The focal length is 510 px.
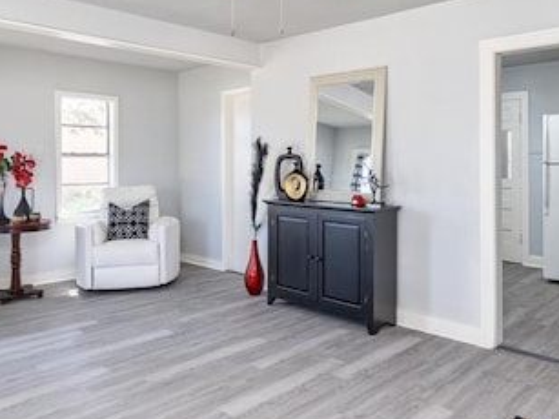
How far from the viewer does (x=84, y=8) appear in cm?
384

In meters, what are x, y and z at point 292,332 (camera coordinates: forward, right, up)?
(4.03, 0.11, -0.94)

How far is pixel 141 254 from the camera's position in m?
5.21

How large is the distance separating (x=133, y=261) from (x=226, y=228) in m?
1.35

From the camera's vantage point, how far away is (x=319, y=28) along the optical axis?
4.50 metres

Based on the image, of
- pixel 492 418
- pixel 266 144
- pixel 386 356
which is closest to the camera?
pixel 492 418

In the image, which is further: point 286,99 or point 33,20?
point 286,99

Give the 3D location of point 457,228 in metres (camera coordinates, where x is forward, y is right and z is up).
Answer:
(3.81, 1.35, -0.13)

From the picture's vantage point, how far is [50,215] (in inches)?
225

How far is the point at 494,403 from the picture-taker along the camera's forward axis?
2876mm

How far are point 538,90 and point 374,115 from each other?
10.2 ft

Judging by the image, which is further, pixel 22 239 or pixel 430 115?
pixel 22 239

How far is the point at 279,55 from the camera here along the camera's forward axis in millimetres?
4981

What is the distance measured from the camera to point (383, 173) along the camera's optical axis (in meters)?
4.23

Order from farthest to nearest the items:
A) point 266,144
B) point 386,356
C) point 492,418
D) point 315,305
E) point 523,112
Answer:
point 523,112, point 266,144, point 315,305, point 386,356, point 492,418

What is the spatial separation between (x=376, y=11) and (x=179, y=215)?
13.2 feet

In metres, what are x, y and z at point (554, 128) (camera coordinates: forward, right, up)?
(5.45, 3.04, 0.91)

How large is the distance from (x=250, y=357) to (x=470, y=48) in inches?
107

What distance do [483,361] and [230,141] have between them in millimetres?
3835

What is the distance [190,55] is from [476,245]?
2.96m

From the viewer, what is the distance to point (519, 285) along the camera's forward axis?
18.0 feet

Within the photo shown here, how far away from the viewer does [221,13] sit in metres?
4.05
